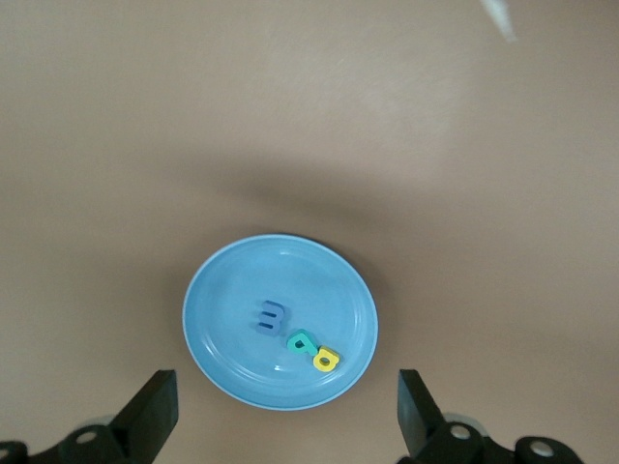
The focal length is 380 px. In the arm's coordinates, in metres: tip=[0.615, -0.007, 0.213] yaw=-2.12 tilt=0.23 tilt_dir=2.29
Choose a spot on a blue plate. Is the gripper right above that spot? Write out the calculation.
Blue plate: pixel (291, 271)
Spot straight below the gripper: (317, 232)
Gap right in the picture ~ -0.025 m
Gap up in the picture ~ -0.039 m
Picture right, in the arm's axes = (cos(yaw), sin(yaw)) = (cos(-2.12), sin(-2.12)) = (-0.522, -0.853)
Picture up, in the arm's axes = (-sin(yaw), cos(yaw)) = (0.853, -0.522)
Move = gap right * picture right + gap up * picture up = -0.025 * (-0.522, -0.853) + (-0.039) * (0.853, -0.522) = (-0.020, 0.042) m
Goal = tip + move = (0.615, -0.007) + (-0.020, 0.042) = (0.595, 0.035) m
Length of the move = sqrt((-0.020)**2 + 0.042**2) = 0.047 m
Lined up (within 0.02 m)? 0.047 >= 0.02, so no
